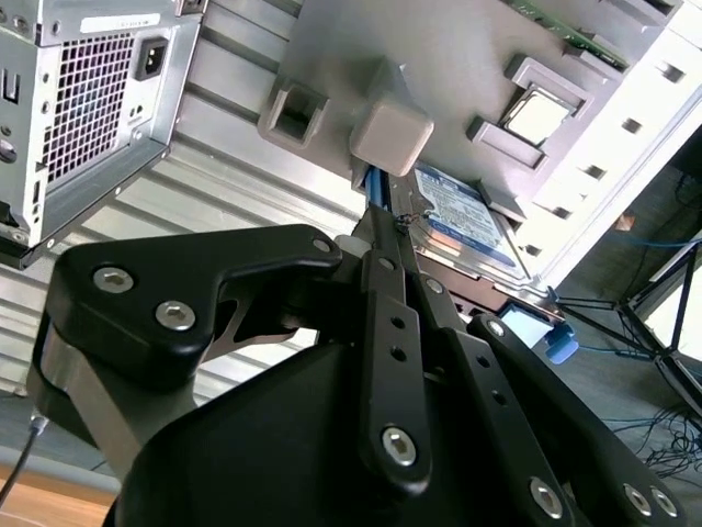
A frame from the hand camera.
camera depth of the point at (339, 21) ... 28 centimeters.
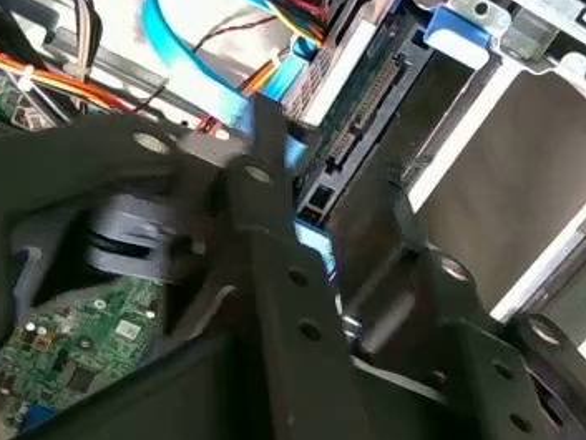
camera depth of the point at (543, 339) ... 12 centimeters.
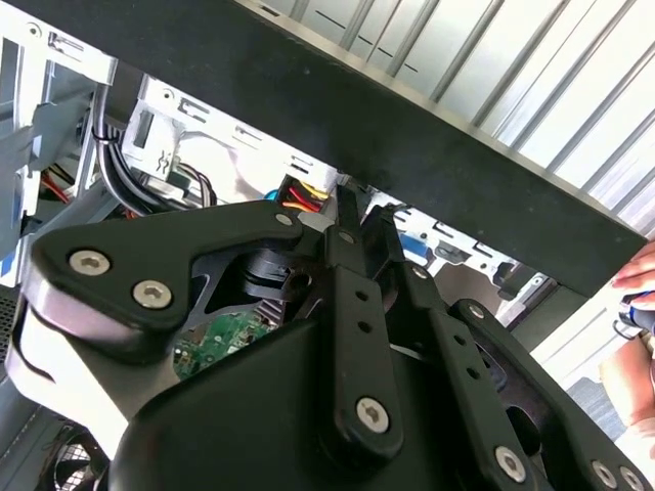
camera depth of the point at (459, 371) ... 8 centimeters.
